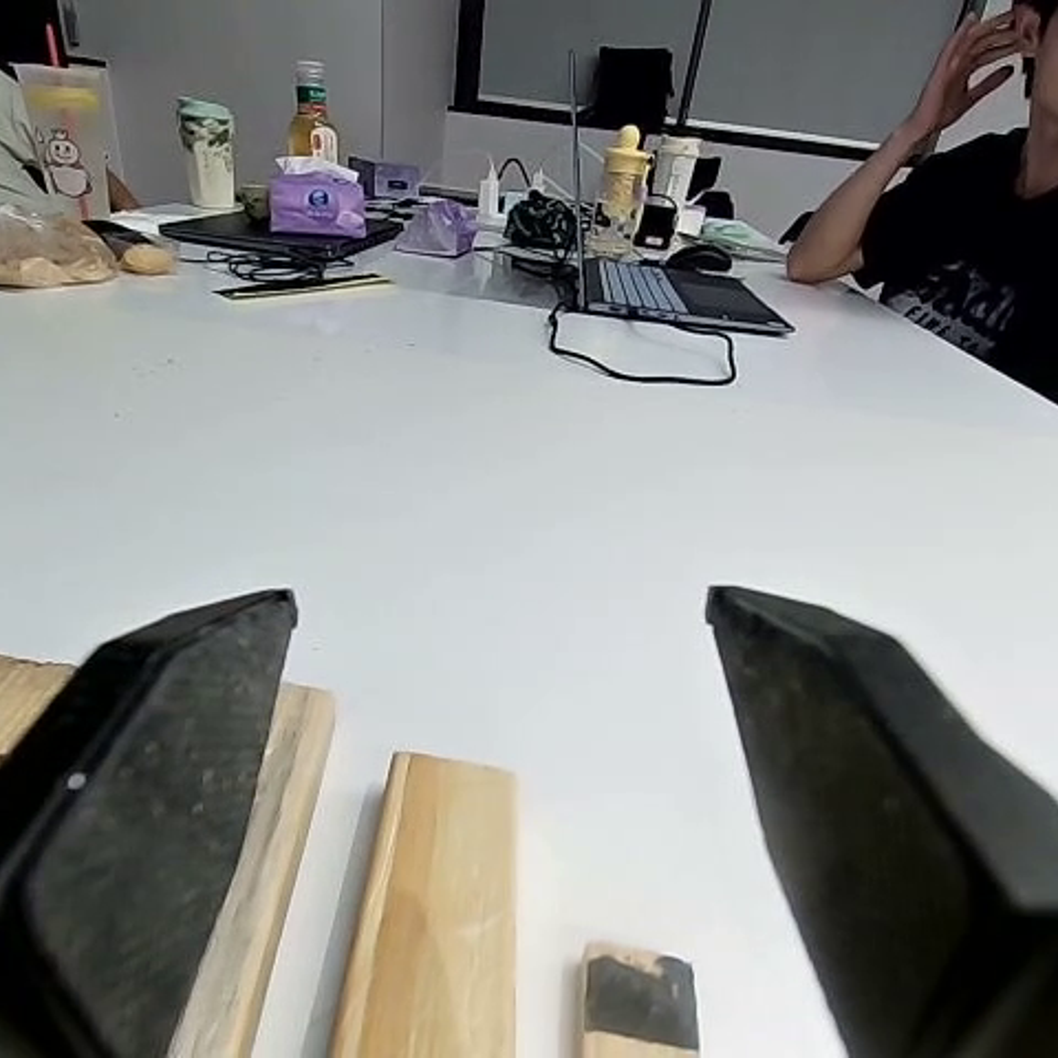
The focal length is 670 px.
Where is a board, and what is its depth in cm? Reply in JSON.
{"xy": [428, 992], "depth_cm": 12.4}
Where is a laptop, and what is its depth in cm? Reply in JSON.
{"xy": [325, 247], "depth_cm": 72.1}
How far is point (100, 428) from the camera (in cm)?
33.3
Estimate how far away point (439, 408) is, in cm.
40.1
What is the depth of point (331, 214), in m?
0.763
